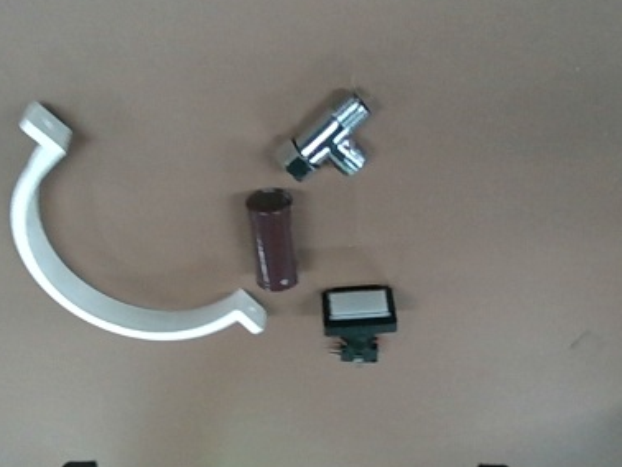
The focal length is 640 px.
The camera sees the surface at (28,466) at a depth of 55 cm.
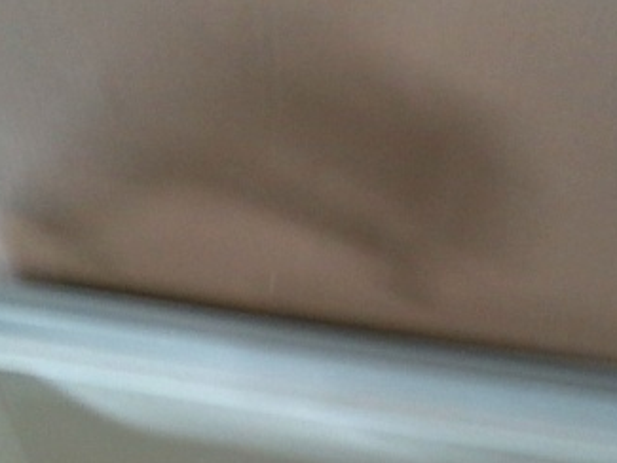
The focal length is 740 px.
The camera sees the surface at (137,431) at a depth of 23 cm.
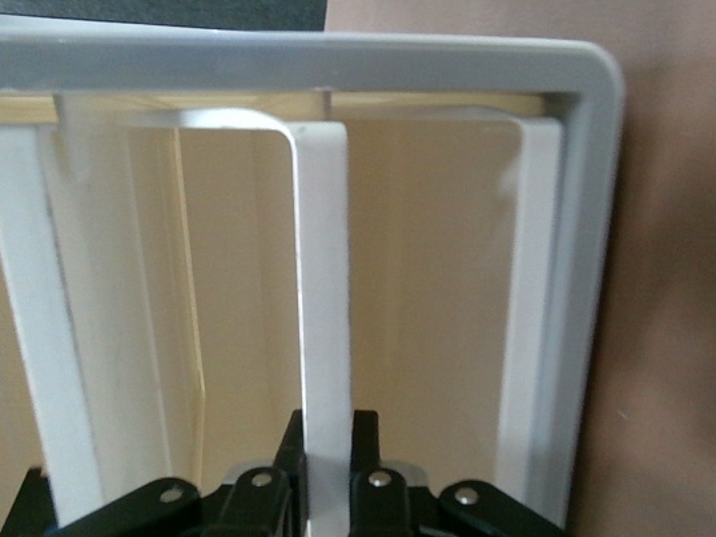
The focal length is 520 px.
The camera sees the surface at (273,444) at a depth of 35 cm.
